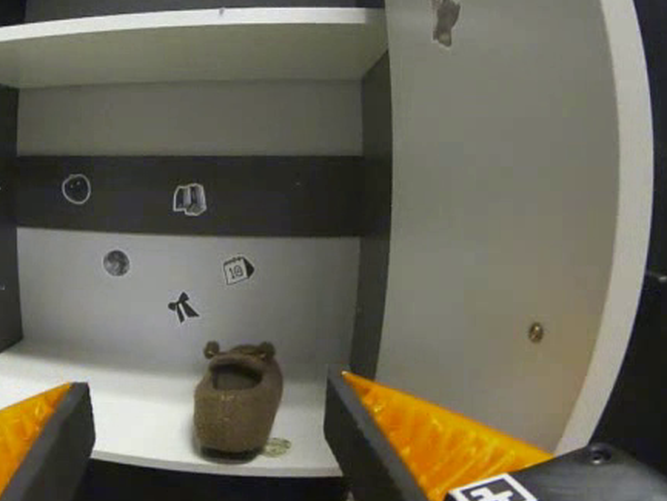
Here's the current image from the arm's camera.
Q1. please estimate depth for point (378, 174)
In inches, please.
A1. 21.6 inches

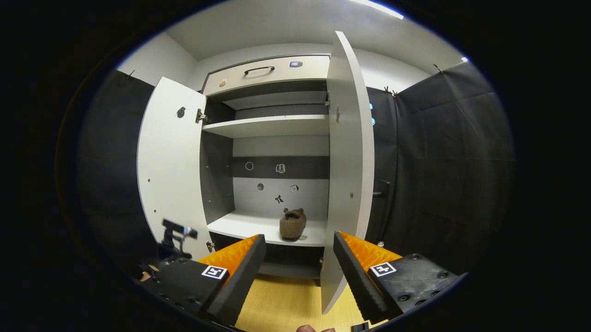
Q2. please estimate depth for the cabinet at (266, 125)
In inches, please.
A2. 19.8 inches

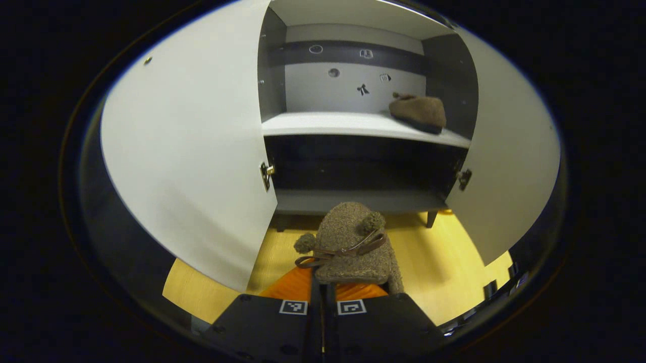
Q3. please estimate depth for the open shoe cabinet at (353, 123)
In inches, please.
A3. 11.6 inches

